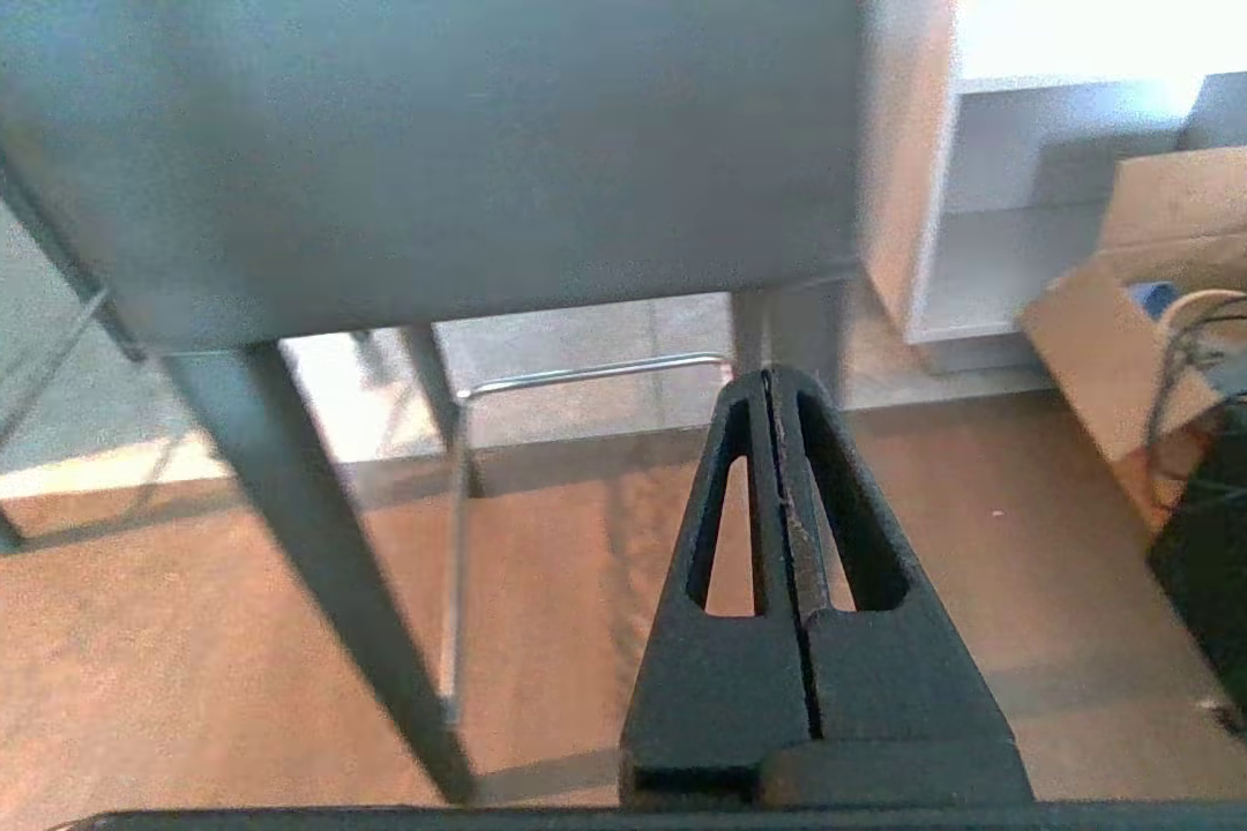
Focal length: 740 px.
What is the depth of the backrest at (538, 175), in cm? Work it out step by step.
Real size ≈ 35.3 cm
Edges: (19, 175), (855, 175)
Size in the image = 855 - 19 = 836 px
Distance = focal length · real size / size in the image = 740 · 35.3 / 836 = 31.2 cm
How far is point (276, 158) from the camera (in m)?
0.304
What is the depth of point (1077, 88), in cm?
107.9
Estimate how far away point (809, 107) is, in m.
0.323
